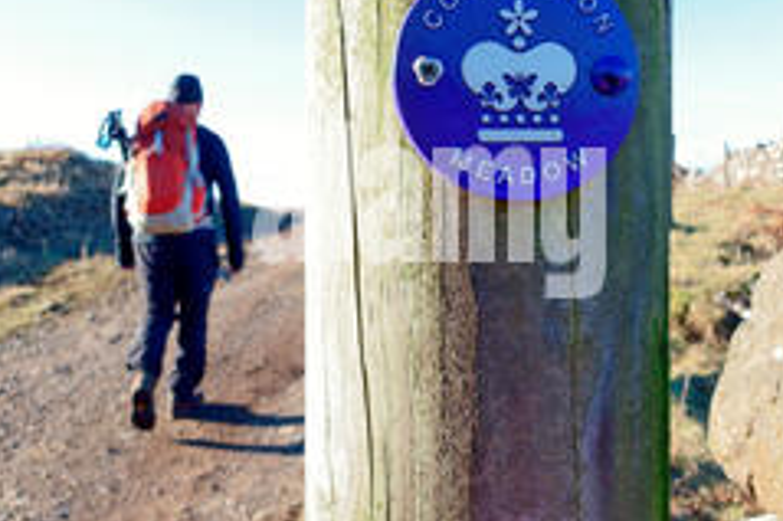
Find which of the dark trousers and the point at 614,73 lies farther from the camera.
the dark trousers
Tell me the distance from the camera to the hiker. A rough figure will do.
437 cm
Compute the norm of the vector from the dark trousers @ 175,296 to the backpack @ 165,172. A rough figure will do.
70 cm
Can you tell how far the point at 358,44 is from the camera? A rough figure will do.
135 cm
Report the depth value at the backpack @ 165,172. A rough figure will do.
420 cm
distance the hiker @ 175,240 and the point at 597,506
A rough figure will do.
344 cm
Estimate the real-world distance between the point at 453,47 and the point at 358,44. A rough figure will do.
15 cm
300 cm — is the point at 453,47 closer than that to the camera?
yes
